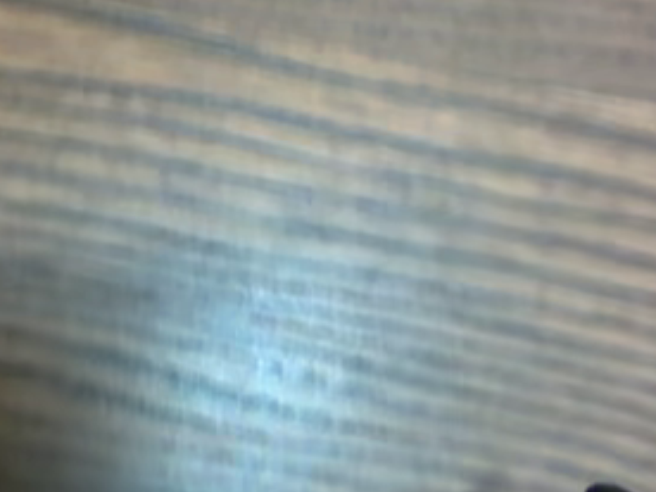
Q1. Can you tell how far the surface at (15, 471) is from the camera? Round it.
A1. 0.10m

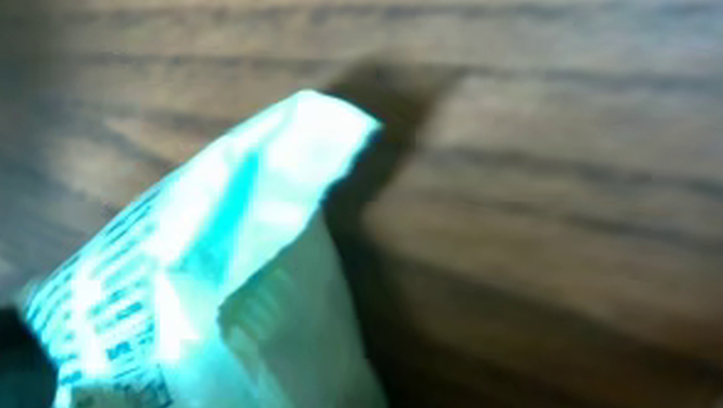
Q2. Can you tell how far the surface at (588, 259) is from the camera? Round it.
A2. 0.08m

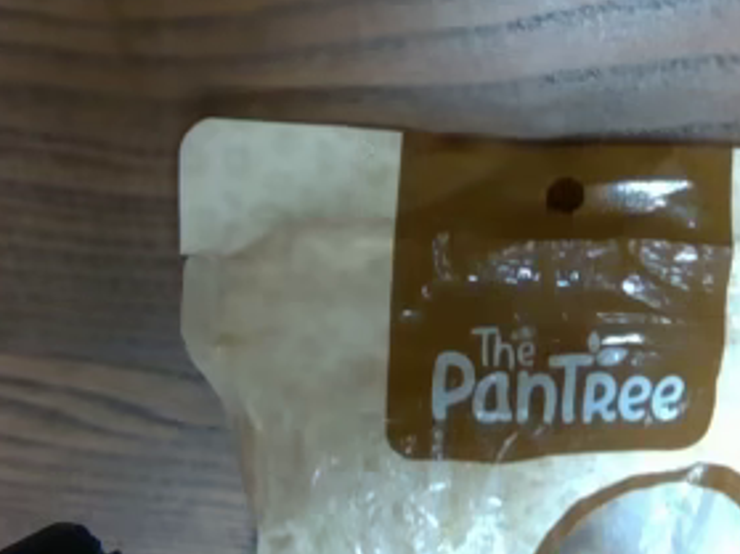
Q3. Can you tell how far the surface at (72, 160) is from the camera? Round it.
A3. 0.19m

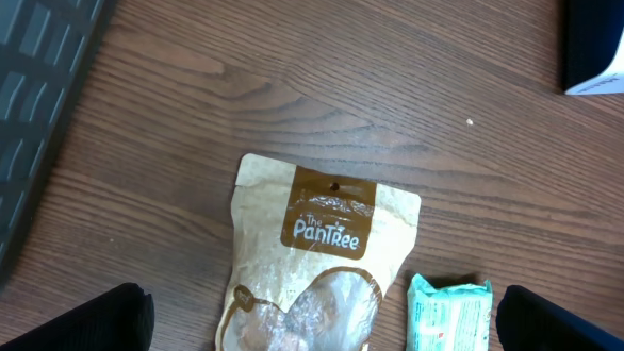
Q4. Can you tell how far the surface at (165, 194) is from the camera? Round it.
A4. 0.28m

